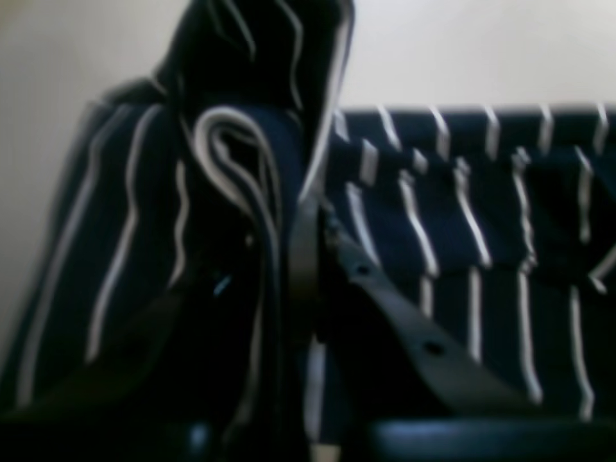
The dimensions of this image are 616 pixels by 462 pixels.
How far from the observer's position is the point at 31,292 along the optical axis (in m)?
0.17

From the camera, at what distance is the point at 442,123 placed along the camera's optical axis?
0.615ft

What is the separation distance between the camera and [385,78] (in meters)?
0.21

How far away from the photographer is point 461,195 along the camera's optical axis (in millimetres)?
185

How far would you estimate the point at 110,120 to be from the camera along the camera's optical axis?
0.19 metres

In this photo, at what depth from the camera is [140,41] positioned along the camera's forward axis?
8.06 inches

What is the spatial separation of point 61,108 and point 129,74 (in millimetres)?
43

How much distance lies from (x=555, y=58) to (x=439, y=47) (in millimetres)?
68

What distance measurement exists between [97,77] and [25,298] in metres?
0.13

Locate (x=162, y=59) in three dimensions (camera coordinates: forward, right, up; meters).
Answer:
(0.202, -0.087, 0.102)

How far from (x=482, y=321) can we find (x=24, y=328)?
223 mm

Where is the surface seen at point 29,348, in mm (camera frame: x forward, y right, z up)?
(162, -138, -58)

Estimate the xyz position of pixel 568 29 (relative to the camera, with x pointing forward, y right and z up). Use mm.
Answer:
(221, 159, 123)

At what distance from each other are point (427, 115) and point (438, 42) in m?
0.06

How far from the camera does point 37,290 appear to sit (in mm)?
168

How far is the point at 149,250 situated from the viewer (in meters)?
0.17

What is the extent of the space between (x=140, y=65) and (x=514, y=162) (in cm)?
21.6

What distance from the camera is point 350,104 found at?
20.0 centimetres
